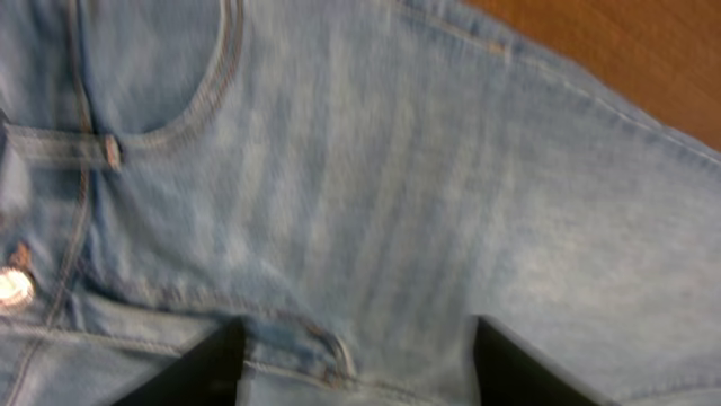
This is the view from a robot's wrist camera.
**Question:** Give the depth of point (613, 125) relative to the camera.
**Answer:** 9.4 in or so.

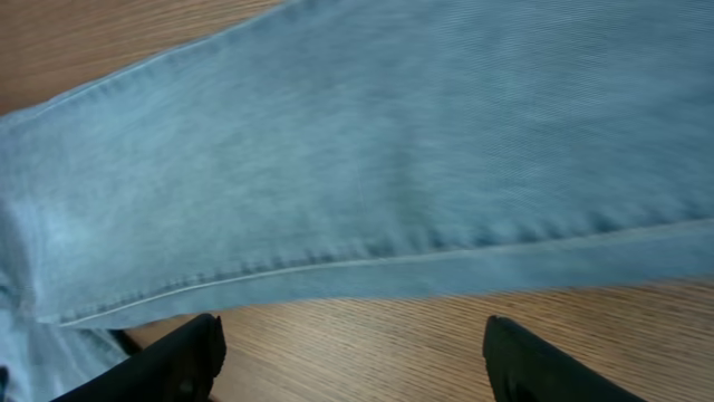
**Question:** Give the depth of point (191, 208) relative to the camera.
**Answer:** 10.4 in or so.

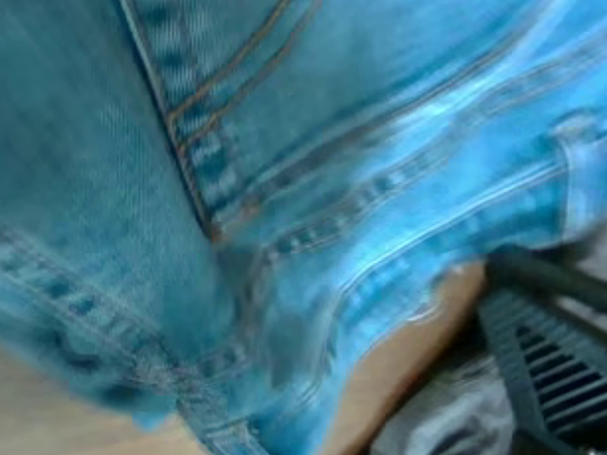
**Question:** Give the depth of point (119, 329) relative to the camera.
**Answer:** 7.8 in or so.

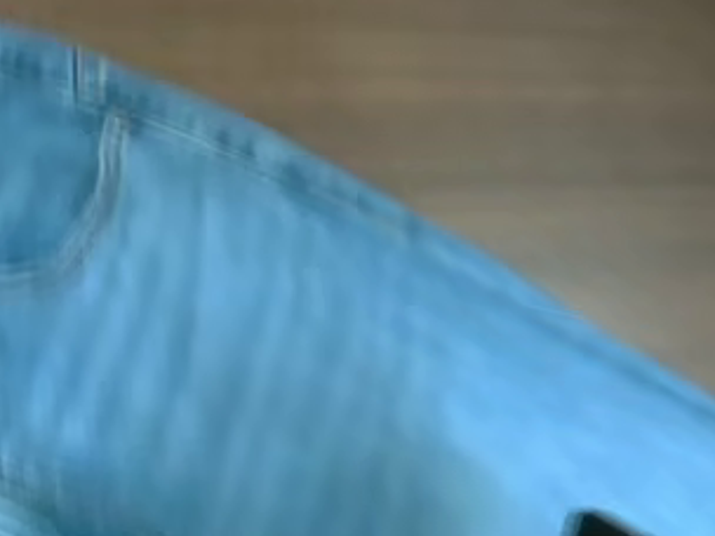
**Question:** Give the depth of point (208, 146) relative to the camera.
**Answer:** 13.9 in or so.

